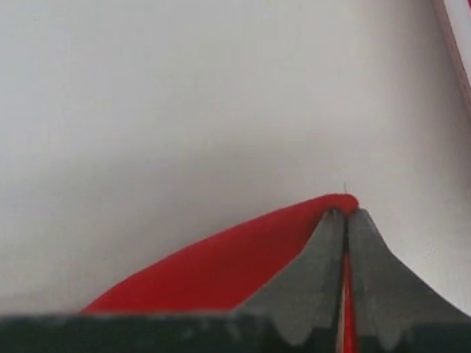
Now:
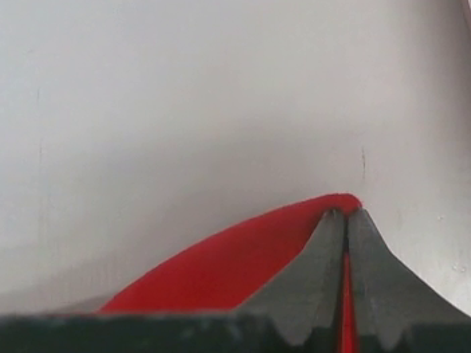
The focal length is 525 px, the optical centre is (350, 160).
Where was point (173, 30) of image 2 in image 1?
[142, 62]
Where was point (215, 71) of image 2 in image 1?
[187, 105]
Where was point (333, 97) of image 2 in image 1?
[312, 130]
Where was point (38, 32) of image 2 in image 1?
out of view
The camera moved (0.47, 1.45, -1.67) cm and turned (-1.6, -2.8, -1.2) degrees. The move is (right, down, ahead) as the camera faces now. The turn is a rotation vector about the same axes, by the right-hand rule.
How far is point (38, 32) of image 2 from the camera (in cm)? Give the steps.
Match in image 1: out of view, so can't triangulate
Estimated depth ≈ 38.0 cm
